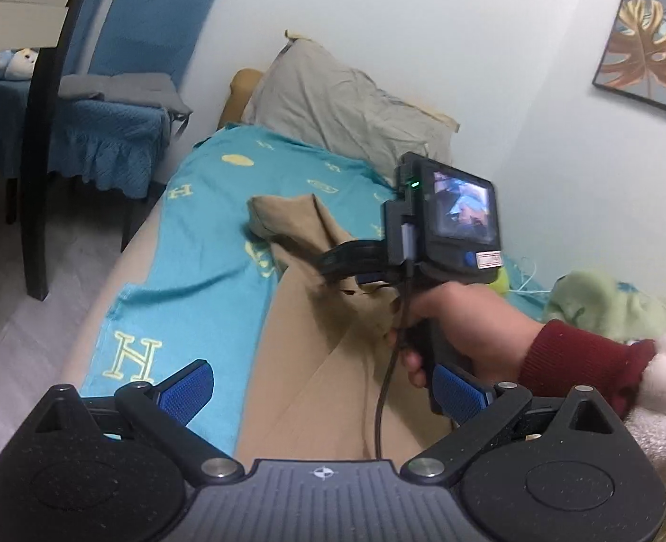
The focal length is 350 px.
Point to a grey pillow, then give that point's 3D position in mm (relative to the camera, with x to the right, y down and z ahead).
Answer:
(349,106), at (51, -483, 956)

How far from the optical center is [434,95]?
3.830 ft

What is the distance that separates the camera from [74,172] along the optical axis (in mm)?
715

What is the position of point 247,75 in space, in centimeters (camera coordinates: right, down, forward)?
(-26.5, -61.4, 96.4)

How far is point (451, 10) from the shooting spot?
99.5cm

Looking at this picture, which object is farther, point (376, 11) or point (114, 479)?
point (376, 11)

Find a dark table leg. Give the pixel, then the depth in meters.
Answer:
(36, 177), 0.489 meters

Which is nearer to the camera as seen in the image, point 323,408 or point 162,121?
point 323,408

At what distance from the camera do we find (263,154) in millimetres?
780

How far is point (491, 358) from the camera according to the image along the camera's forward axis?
0.203 m

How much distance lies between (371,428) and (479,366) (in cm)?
9.9

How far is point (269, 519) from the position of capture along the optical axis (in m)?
0.045

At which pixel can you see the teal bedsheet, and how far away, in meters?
(207,243), 0.388 meters

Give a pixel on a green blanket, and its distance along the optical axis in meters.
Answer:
(615, 300), 0.432 meters

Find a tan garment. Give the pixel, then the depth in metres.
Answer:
(311,367), 0.283 metres

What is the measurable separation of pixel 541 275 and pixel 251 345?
3.662 feet

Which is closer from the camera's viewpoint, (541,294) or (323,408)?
(323,408)

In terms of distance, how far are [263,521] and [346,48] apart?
4.203 ft

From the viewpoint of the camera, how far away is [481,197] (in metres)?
0.242

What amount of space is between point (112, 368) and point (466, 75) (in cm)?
141.1

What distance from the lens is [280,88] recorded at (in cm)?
90.9

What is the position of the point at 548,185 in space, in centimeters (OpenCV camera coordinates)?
(80.4, -32.2, 111.1)
